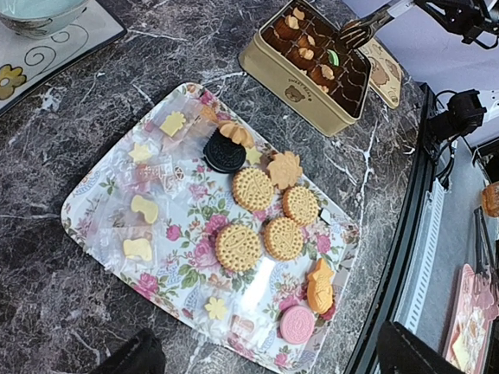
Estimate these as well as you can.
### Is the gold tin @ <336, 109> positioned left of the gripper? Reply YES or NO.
NO

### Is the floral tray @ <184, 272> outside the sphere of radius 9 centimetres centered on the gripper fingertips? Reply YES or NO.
YES

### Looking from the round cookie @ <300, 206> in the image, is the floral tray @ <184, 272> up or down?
down

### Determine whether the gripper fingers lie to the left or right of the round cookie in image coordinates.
left

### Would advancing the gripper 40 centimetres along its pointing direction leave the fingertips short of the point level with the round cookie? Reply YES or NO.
NO

